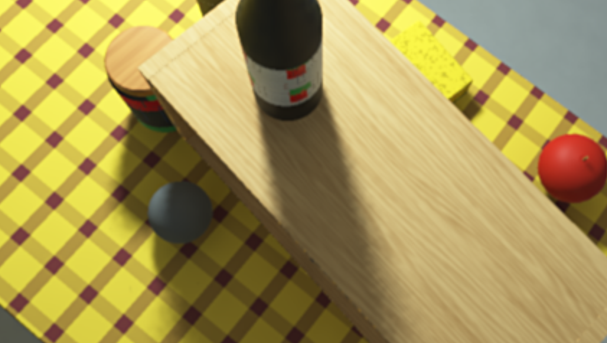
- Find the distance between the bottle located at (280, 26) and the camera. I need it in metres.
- 0.469 meters
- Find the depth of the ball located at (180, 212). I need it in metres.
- 0.748 meters
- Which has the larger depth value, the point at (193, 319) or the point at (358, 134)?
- the point at (193, 319)
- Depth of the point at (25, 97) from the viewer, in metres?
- 0.851 meters
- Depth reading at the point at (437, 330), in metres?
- 0.580 meters
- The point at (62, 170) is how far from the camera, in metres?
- 0.828 meters
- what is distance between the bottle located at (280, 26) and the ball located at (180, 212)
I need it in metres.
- 0.327 meters
